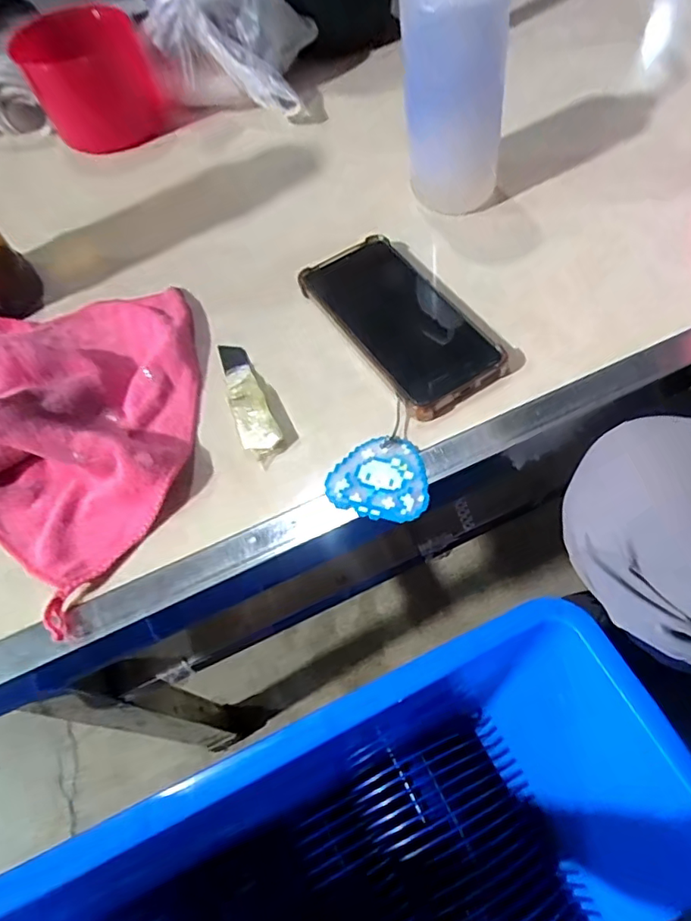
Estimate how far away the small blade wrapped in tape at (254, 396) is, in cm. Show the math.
Edge pixels: (222, 345), (268, 458)
Real span ~ 8.3 cm
Span in the image = sqrt((268 - 222)**2 + (458 - 345)**2) = 122 px
Focal length ~ 550 px
Distance = focal length * real span / span in the image = 550 * 8.3 / 122 = 37.4 cm
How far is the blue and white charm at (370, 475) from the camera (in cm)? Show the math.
Edge pixels: (324, 481), (428, 481)
Real span ~ 6.4 cm
Span in the image = 428 - 324 = 104 px
Distance = focal length * real span / span in the image = 550 * 6.4 / 104 = 33.8 cm
